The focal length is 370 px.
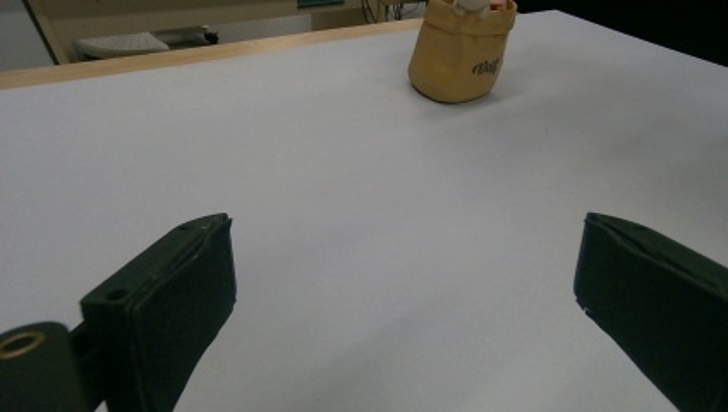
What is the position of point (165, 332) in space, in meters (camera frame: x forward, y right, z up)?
(0.064, -0.035, -0.022)

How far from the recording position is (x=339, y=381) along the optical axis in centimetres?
14.8

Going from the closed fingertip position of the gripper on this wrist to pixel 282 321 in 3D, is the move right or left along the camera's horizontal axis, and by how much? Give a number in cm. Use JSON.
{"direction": "left", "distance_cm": 4.6}

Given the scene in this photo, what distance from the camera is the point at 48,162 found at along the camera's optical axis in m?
0.23

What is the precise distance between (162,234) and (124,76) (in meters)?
0.21

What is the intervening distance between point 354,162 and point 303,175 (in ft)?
0.12

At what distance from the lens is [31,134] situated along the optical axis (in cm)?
25.4

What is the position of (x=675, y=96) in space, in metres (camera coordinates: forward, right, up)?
(0.388, 0.327, 0.115)

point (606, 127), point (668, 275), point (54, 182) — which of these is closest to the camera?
point (668, 275)

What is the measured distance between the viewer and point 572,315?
0.18 meters

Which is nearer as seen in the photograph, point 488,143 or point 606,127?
point 488,143

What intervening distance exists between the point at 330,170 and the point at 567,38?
44.8cm

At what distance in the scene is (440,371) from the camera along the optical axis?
0.507 feet

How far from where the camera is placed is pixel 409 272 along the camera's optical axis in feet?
0.63

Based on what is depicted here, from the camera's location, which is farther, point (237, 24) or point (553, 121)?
point (237, 24)

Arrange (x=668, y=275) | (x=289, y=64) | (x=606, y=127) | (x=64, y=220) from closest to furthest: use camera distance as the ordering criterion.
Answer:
(x=668, y=275) → (x=64, y=220) → (x=606, y=127) → (x=289, y=64)

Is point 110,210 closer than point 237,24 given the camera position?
Yes

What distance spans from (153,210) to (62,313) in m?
0.07

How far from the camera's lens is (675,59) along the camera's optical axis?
18.81 inches

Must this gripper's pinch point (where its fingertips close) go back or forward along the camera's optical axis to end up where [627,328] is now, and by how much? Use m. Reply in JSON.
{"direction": "back", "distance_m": 0.035}

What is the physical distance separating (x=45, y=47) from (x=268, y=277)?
4.413 ft

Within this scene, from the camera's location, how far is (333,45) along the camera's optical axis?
423 millimetres

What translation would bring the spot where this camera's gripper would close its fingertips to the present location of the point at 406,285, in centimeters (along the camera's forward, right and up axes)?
(7.2, 1.1, -3.2)

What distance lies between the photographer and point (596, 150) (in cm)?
29.7

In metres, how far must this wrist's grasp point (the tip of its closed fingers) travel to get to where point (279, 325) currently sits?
0.08

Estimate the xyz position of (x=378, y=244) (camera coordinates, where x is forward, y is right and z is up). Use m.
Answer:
(0.204, 0.008, -0.021)

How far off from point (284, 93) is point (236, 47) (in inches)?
6.98
